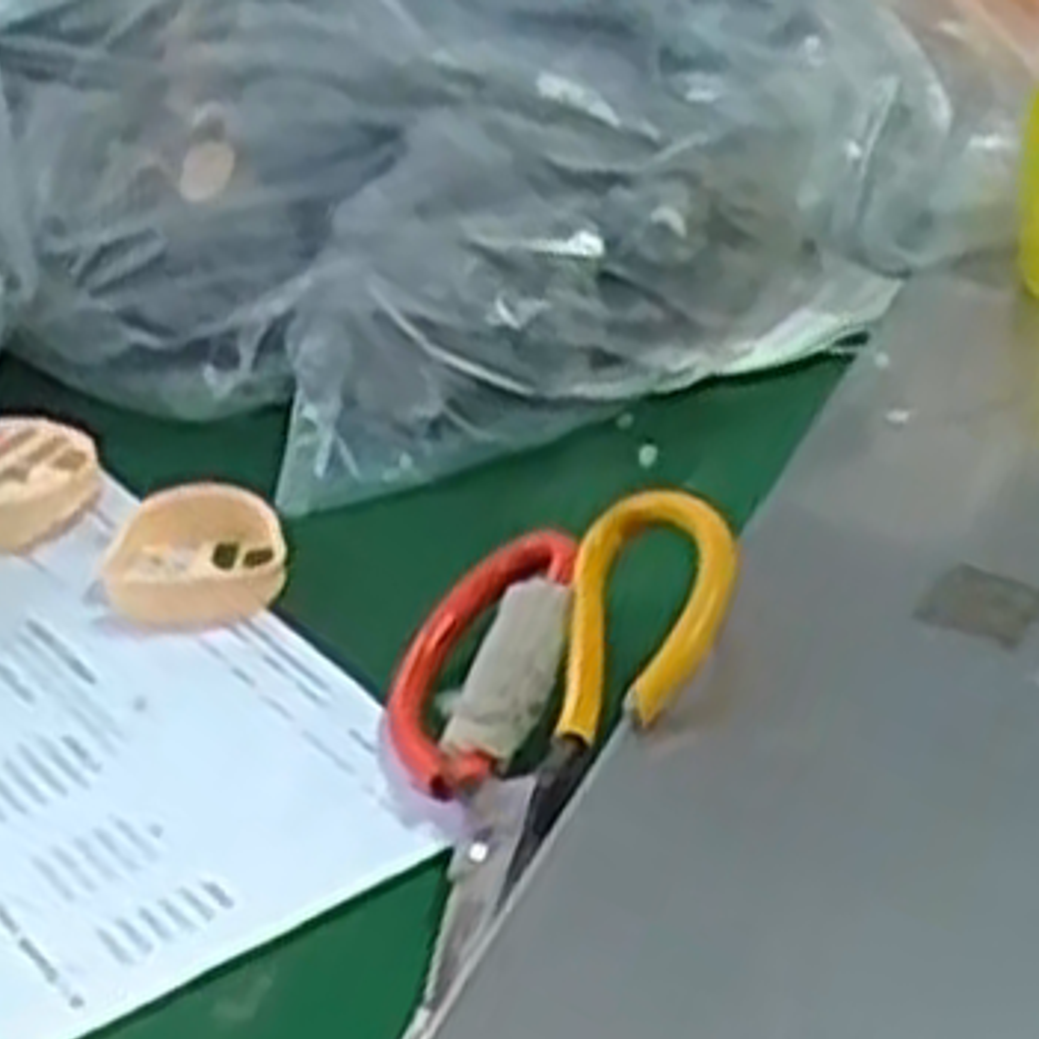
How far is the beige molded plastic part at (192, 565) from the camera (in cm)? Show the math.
Endpoints: (103, 556), (288, 556)
Real size ≈ 5.8 cm
Size in pixels = 288 − 103 = 185 px
Focal length ≈ 2110 px
Depth = focal length × real size / size in pixels = 2110 × 5.8 / 185 = 66.2 cm
